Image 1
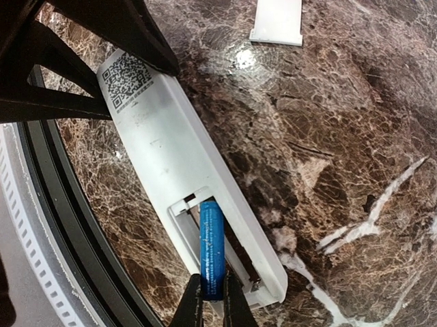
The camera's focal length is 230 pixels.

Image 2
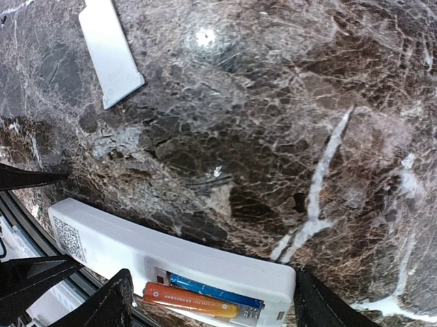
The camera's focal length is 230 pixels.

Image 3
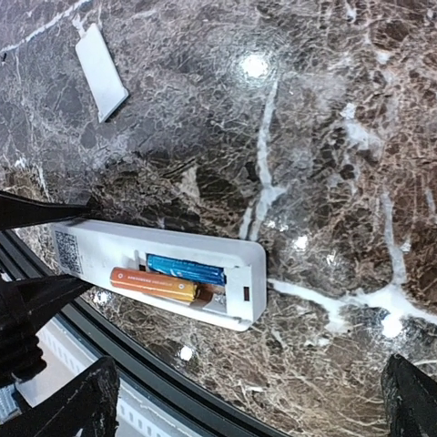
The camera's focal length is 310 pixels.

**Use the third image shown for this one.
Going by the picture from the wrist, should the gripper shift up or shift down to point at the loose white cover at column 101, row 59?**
up

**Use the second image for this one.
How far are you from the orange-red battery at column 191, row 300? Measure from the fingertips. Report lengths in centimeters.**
1.3

